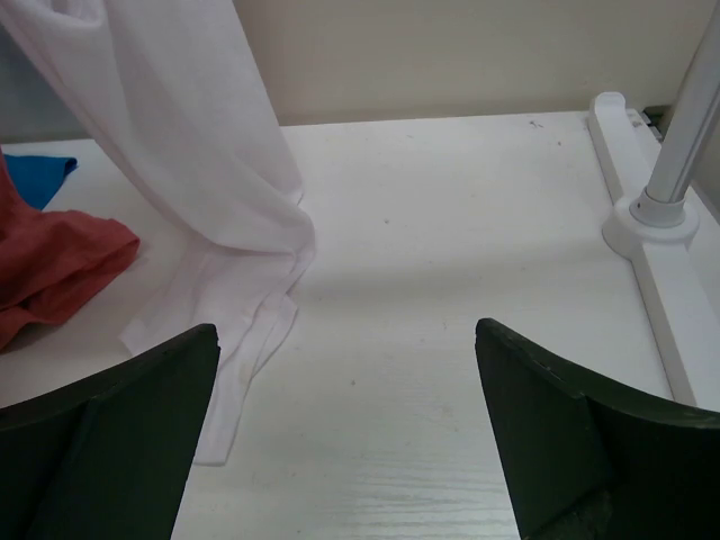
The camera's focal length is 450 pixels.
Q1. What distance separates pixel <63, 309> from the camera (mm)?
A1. 337 mm

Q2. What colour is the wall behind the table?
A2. Beige

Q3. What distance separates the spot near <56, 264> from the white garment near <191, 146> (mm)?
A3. 190 mm

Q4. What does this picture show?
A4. A robot gripper's two dark fingers are over a white surface with white, red and blue fabric on the left and a white stand with an upright pole on the right.

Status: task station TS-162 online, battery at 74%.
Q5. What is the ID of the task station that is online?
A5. TS-162

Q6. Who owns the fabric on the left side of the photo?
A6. The photo can't tell me who owns it.

